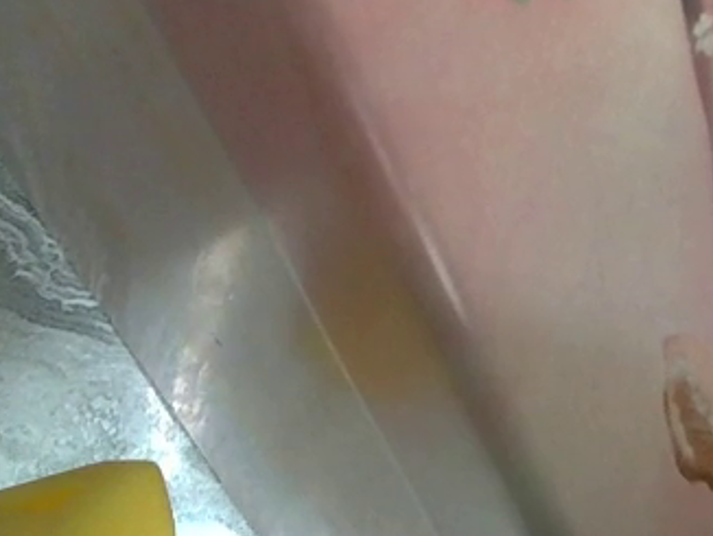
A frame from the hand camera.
1. Give me the range from the camera to the surface at (3, 165).
(1) 11.2 centimeters (2) 21.3 centimeters
(1)
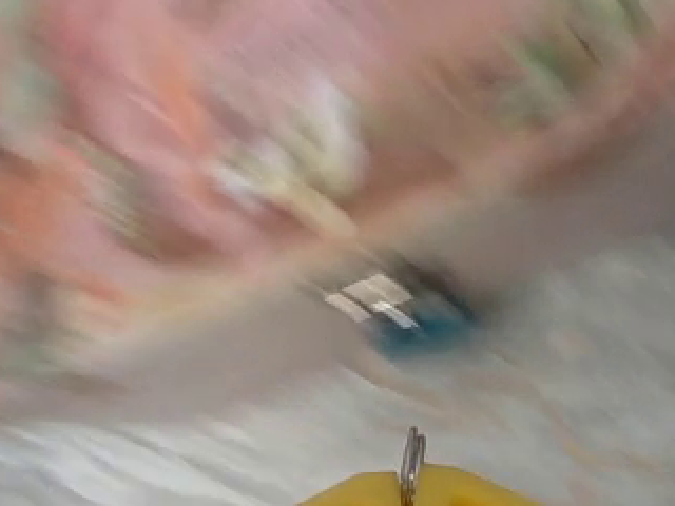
2. Give me the range from the camera to the surface at (566, 429).
(1) 44.0 centimeters (2) 21.8 centimeters (3) 5.3 centimeters (4) 10.8 centimeters
(2)
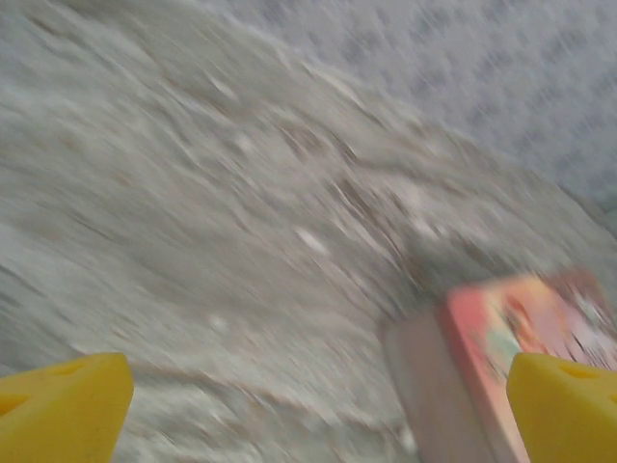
3. Give me the range from the camera to the surface at (224, 396).
(1) 24.3 centimeters (2) 11.1 centimeters
(1)
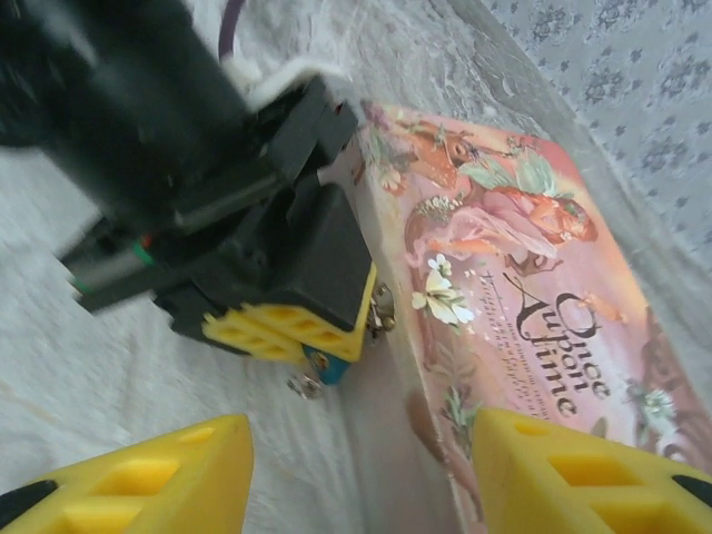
4. Give me the range from the camera to the surface at (149, 468).
(1) 2.0 centimeters (2) 3.8 centimeters (3) 7.2 centimeters
(3)
